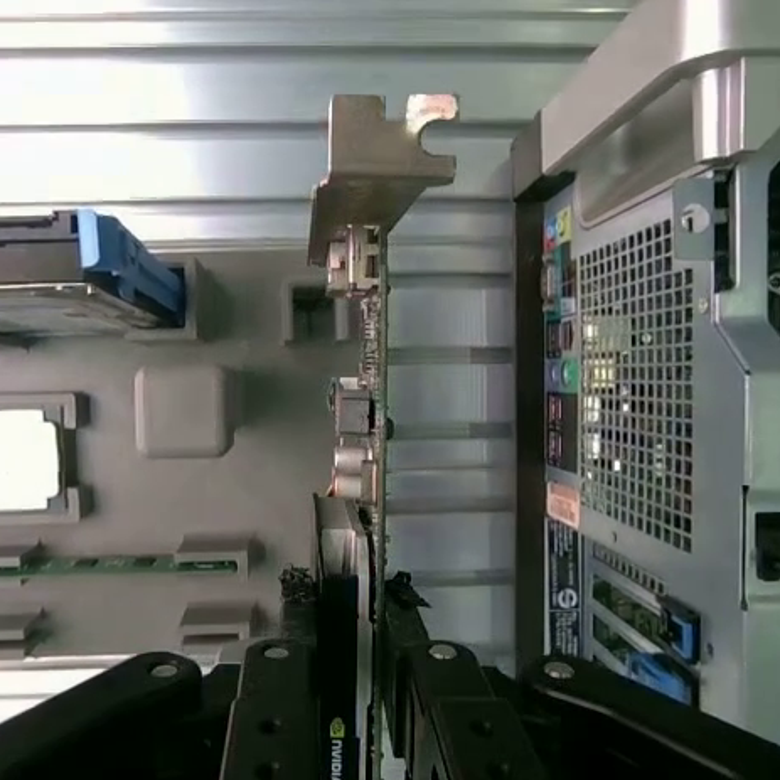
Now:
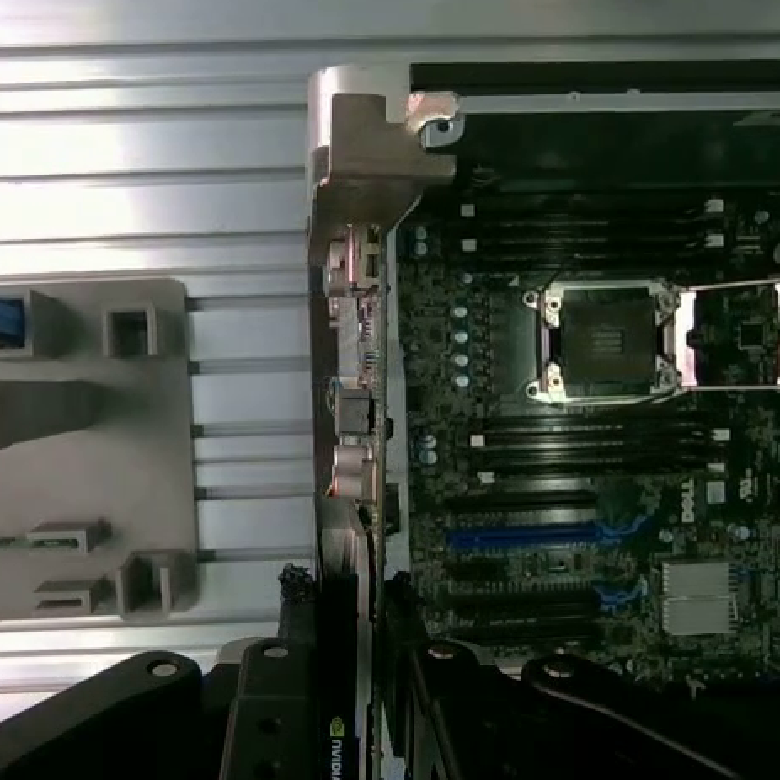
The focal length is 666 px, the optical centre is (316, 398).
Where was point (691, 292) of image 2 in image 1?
out of view
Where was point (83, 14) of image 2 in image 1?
out of view
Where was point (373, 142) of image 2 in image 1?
moved
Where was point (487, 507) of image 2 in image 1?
hidden
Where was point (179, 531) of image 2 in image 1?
hidden
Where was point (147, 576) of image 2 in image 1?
hidden
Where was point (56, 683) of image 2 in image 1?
hidden
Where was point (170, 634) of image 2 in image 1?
hidden
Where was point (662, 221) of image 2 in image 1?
out of view
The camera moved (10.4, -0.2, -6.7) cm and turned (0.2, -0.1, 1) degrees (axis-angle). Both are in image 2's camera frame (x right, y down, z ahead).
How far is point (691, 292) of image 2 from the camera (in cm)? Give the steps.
In image 1: out of view, so can't triangulate
Estimated depth: about 39.0 cm
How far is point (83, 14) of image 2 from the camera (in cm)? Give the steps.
In image 1: out of view, so can't triangulate
Estimated depth: about 41.1 cm
